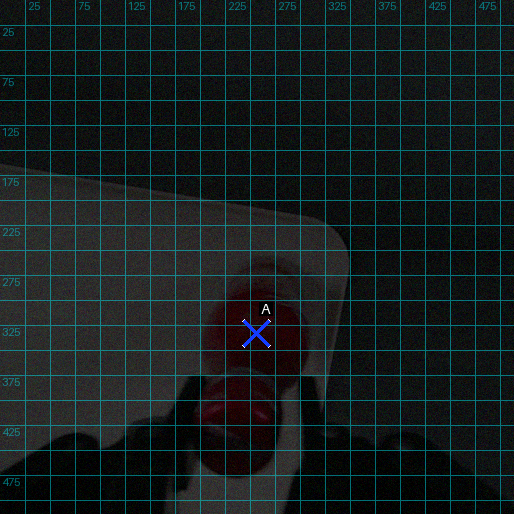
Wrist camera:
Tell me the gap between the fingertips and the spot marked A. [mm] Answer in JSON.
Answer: {"result_mm": 31}
